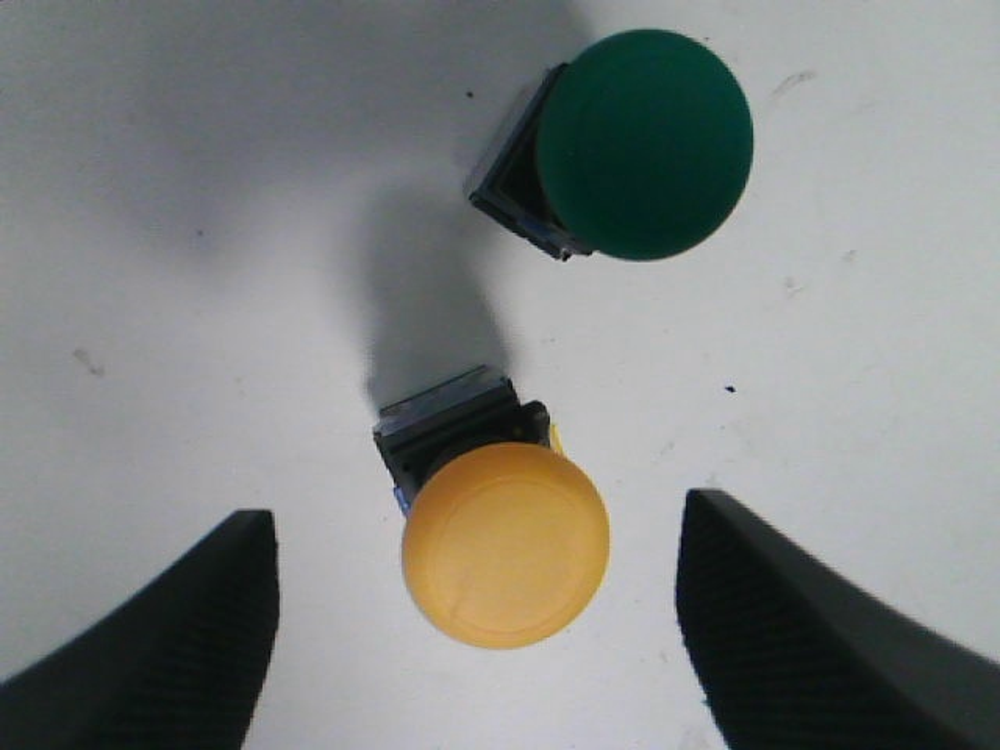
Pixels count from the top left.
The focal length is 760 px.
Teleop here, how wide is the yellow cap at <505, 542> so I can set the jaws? Just about 40 mm.
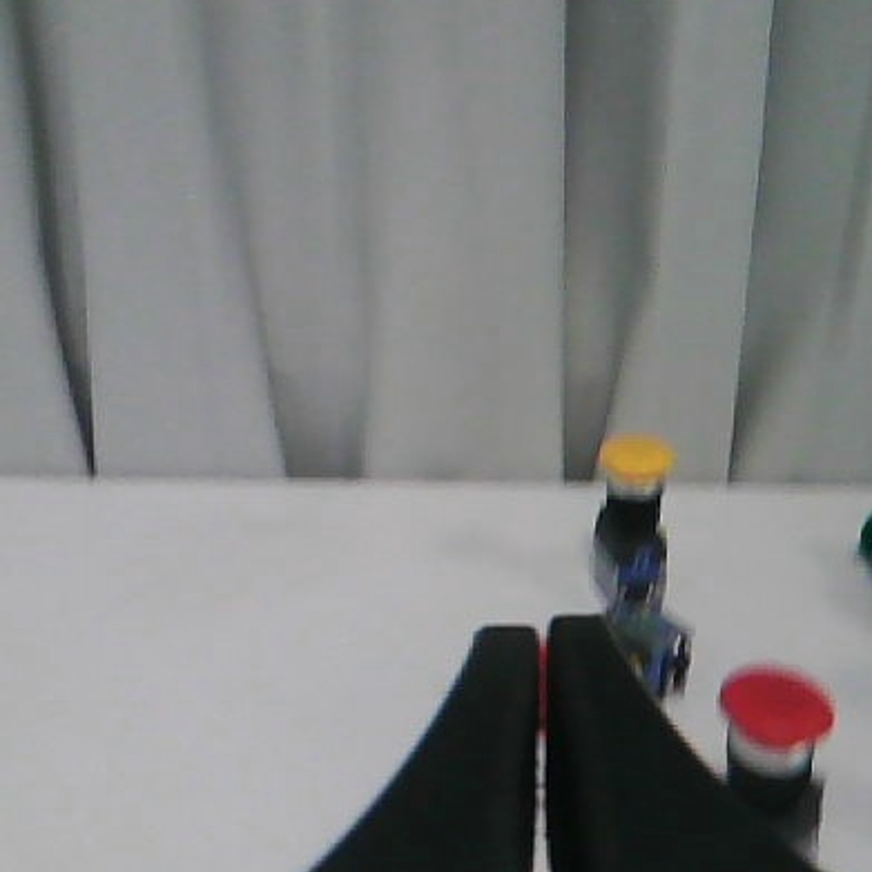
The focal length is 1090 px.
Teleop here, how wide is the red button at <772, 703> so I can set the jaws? Just about 36 mm.
